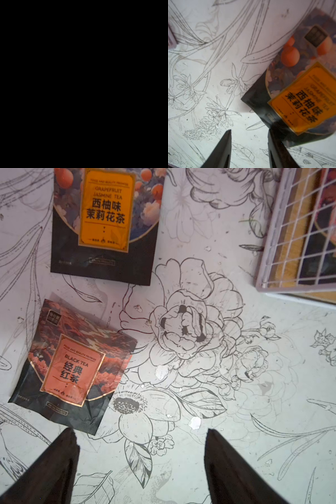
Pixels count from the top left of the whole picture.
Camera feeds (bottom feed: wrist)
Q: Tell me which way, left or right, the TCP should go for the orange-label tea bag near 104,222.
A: Looks like left.
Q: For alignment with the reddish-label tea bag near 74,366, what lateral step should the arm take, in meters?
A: Something like 0.055 m left.
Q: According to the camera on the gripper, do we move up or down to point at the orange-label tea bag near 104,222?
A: Up, as the camera sees it.
